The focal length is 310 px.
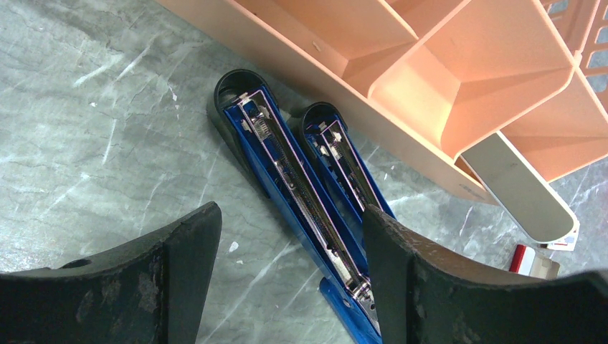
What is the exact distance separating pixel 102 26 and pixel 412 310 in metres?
0.159

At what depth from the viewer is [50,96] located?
0.410ft

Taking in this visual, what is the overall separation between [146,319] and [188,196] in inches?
3.29

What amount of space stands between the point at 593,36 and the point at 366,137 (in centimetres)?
19.3

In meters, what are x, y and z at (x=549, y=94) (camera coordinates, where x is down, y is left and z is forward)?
(-0.041, -0.129, 0.160)

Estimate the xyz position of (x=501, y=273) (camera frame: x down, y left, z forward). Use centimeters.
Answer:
(2.3, -4.6, 7.1)

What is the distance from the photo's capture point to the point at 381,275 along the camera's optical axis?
0.369 feet

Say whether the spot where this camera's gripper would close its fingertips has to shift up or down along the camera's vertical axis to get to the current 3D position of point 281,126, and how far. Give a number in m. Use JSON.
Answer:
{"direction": "up", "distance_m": 0.041}

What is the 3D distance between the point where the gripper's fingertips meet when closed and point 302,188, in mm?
18

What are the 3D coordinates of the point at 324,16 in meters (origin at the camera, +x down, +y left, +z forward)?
(-0.076, -0.010, 0.149)

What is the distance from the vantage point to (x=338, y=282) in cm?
18.3

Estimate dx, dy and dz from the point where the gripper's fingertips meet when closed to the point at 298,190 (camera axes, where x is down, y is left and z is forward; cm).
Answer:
(-0.9, -0.4, 1.4)

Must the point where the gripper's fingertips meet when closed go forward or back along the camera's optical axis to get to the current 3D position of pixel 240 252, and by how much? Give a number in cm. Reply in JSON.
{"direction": "forward", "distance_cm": 2.4}

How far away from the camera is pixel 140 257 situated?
0.265ft

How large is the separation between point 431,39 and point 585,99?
9.5 cm

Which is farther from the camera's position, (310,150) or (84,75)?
(310,150)

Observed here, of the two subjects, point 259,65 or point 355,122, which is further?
point 355,122

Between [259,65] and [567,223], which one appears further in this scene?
[567,223]

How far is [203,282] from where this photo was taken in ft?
0.403

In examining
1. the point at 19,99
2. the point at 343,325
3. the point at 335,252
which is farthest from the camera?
the point at 343,325

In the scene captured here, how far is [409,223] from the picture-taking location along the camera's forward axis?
0.787 feet

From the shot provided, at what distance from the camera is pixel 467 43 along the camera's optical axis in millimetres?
171

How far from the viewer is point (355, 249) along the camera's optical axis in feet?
0.595

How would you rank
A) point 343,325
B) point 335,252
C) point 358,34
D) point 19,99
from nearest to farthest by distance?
point 19,99 → point 358,34 → point 335,252 → point 343,325

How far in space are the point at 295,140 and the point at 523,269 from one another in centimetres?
30.5

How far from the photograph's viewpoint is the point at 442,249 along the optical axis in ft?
0.303

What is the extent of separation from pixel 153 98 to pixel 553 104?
0.758ft
